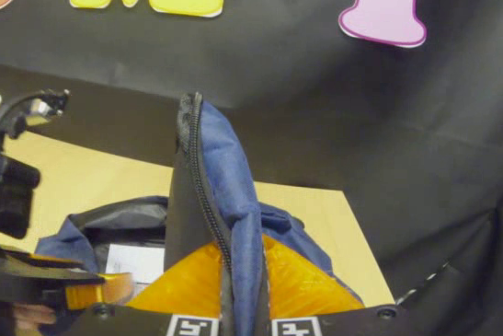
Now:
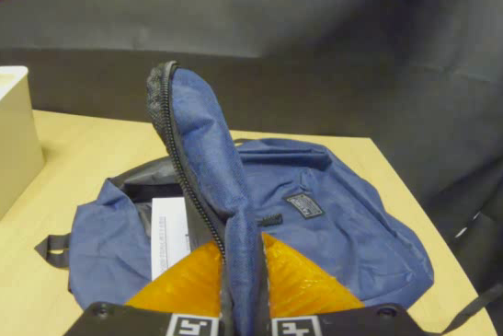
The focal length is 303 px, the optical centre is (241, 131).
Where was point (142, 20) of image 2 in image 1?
[121, 54]
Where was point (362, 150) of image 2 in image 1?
[331, 203]
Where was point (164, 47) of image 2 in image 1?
[139, 86]
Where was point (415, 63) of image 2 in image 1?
[394, 122]
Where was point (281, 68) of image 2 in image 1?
[254, 118]
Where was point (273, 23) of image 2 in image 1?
[250, 72]
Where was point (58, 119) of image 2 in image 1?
[28, 147]
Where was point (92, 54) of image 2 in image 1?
[69, 83]
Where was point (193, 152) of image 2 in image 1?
moved
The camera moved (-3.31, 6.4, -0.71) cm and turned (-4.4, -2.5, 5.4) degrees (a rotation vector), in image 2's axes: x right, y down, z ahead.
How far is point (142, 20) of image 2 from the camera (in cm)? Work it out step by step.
Match in image 1: (121, 54)
Lens distortion: too large to triangulate
Depth by eye ≈ 56.6 cm
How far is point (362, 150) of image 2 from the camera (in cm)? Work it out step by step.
Match in image 1: (331, 203)
Lens distortion: too large to triangulate
Depth by eye ≈ 61.1 cm
